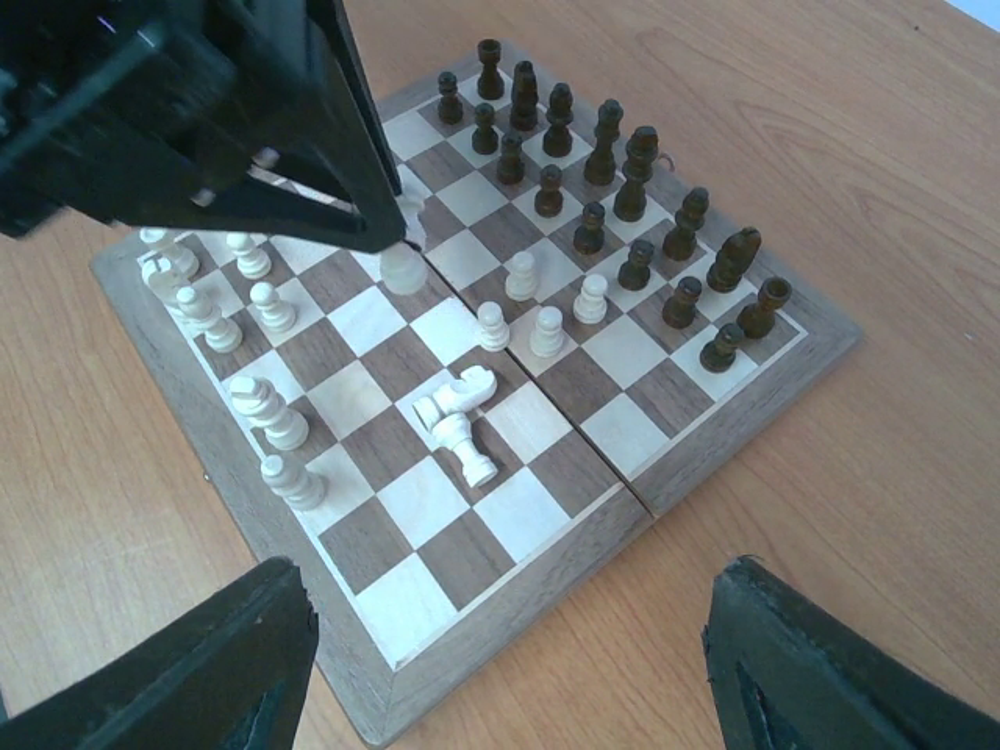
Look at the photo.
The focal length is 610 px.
Is the board located at x=599, y=436 less than 5.7 inches from where the fingers end? Yes or no?
no
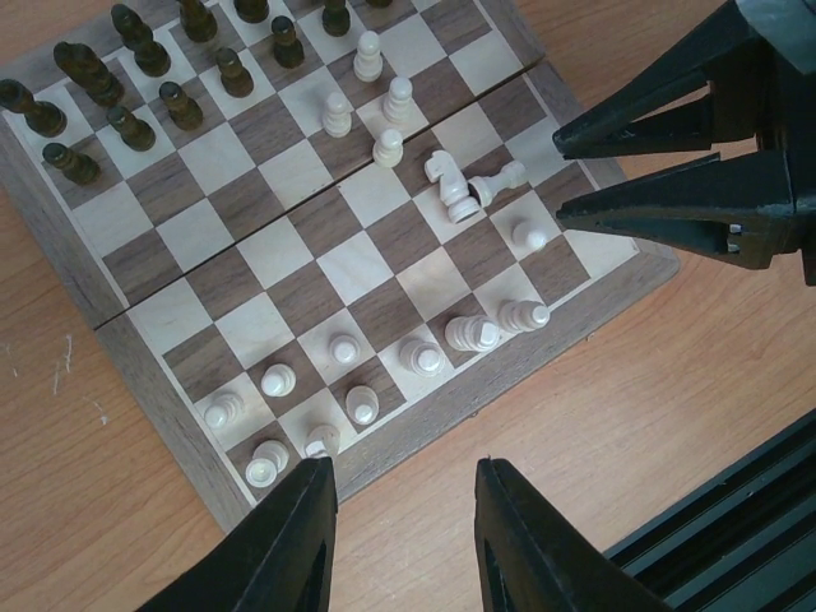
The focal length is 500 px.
Is the board located at x=245, y=267 less than 4 inches from where the fingers end? Yes or no?
no
